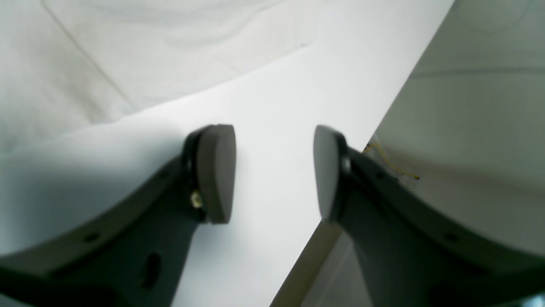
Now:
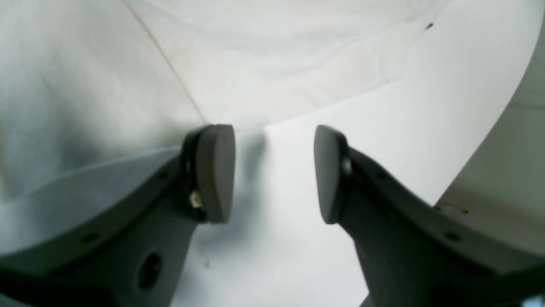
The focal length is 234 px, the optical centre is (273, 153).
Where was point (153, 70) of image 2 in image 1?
[58, 48]
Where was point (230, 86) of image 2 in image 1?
[143, 59]
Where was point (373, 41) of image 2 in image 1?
[282, 9]
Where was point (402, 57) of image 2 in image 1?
[316, 22]
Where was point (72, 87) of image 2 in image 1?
out of view
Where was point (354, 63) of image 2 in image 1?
[268, 30]
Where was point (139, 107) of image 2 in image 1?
[50, 85]
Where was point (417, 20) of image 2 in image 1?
out of view
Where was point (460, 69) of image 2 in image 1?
[376, 31]
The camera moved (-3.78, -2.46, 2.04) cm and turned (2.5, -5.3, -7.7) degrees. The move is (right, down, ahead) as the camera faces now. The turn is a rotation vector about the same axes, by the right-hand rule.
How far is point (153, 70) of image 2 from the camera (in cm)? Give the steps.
Same point in image 1: (58, 48)
Lens distortion: small
Without the rotation = (58, 48) rotated by (-2.5, 5.3, 7.7) degrees = (112, 43)
Disparity in x = 112 - 153 = -41 px
Pixels from centre = 112 - 273 = -161 px
Depth = (focal length * move right - pixels from centre * move ahead) / disparity = (234 * (-3.78) - (-161) * 2.04) / (-41) = (-884.52 - (-328.44)) / (-41) = -556.08 / (-41) = 13.6 cm
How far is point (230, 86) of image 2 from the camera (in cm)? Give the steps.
Same point in image 1: (143, 59)
Lens distortion: small
Without the rotation = (143, 59) rotated by (-2.5, 5.3, 7.7) degrees = (184, 60)
Disparity in x = 184 - 230 = -46 px
Pixels from centre = 184 - 273 = -89 px
Depth = (focal length * move right - pixels from centre * move ahead) / disparity = (234 * (-3.78) - (-89) * 2.04) / (-46) = (-884.52 - (-181.56)) / (-46) = -702.96 / (-46) = 15.3 cm
